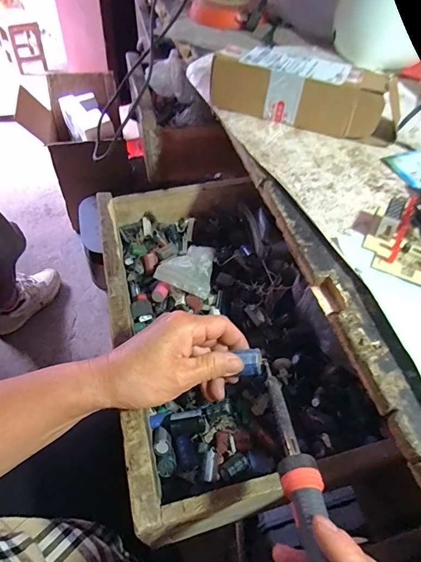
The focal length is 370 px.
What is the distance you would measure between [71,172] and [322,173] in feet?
3.440

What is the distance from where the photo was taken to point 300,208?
37.6 centimetres

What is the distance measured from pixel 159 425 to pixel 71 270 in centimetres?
110.0

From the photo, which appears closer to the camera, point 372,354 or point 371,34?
point 372,354

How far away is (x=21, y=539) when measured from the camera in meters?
0.329

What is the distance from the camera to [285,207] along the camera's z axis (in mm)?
376

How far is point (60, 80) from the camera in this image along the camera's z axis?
52.82 inches

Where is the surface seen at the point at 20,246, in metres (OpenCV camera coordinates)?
(-0.548, -0.098, 1.077)

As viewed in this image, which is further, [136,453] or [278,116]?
[278,116]

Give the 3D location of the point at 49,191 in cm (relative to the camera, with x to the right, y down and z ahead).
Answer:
(-68.9, -38.0, 159.5)

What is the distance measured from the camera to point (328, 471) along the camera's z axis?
304mm

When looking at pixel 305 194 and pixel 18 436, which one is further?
pixel 305 194

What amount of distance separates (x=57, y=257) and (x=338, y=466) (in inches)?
51.43

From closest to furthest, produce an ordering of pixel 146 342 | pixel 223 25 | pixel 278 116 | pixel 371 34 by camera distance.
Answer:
pixel 146 342, pixel 278 116, pixel 371 34, pixel 223 25

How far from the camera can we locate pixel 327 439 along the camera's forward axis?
1.185ft

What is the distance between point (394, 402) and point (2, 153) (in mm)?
2225

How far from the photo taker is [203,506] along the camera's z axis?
0.287 meters

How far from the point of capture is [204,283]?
452 millimetres

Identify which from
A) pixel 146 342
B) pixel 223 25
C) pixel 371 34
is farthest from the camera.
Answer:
pixel 223 25

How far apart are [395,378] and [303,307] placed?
177mm

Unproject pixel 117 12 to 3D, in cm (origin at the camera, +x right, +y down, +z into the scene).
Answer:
(-31.4, -90.6, 126.2)

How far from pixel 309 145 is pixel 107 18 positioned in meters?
1.251

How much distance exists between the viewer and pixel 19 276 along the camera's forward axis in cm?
119.7
